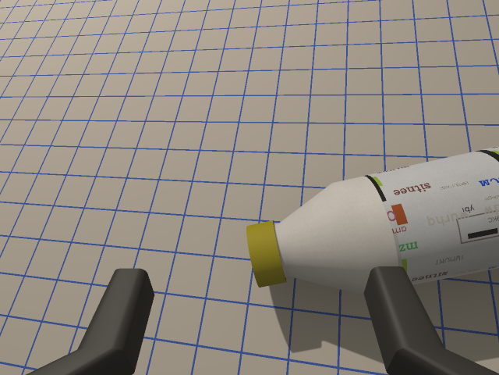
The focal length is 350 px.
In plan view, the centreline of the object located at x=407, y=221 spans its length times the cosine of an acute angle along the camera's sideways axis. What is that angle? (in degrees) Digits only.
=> 9
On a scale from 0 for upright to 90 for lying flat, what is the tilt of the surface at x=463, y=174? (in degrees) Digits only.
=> 73
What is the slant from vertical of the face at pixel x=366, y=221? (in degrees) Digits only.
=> 83
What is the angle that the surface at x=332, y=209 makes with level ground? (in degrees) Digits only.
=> 28
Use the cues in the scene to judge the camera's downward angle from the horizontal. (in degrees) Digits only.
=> 61
